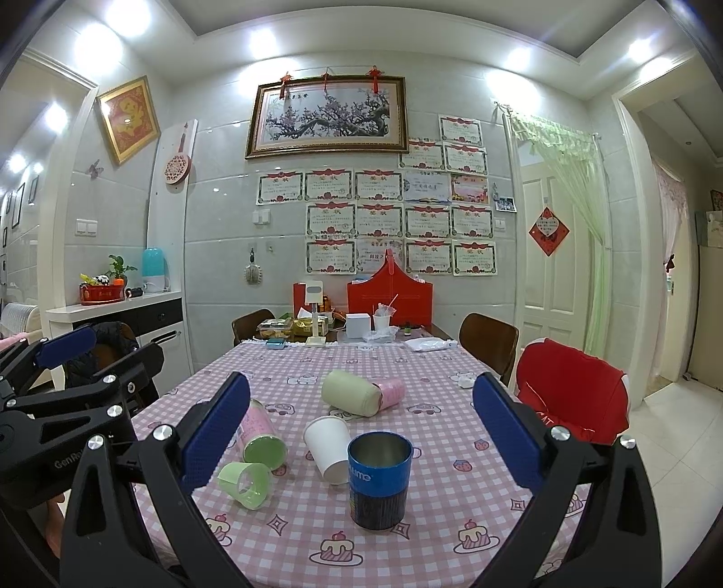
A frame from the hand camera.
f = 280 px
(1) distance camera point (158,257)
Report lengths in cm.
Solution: 139.1
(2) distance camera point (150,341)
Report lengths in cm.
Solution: 118.6
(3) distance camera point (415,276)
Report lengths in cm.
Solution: 150.9
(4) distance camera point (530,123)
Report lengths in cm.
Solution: 136.6
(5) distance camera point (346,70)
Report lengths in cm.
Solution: 138.2
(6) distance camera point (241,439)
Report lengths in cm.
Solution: 32.9
